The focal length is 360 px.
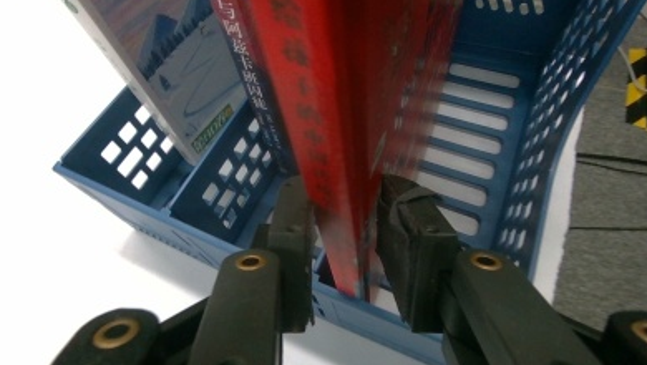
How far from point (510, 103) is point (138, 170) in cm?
29.8

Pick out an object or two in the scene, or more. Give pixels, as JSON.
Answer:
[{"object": "red book", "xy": [335, 105]}]

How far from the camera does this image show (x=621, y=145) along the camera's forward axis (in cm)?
101.3

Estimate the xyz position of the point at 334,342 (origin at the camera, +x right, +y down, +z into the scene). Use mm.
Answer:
(7, 100, 227)

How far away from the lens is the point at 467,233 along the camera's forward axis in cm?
25.1

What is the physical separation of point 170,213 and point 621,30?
0.212m

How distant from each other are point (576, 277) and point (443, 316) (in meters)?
0.984

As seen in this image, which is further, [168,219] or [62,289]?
[62,289]

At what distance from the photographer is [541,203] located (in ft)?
0.539

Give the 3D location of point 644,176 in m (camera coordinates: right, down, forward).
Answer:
(0.839, -0.015, 0.962)

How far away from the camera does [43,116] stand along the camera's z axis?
1.154 ft

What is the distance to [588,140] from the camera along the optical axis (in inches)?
40.57

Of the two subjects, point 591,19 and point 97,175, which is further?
point 97,175

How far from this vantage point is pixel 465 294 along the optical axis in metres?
0.066

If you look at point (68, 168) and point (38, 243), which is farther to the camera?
point (38, 243)

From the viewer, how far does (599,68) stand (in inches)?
6.05

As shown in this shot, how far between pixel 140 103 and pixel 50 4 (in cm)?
35.9

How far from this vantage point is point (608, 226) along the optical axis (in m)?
0.907
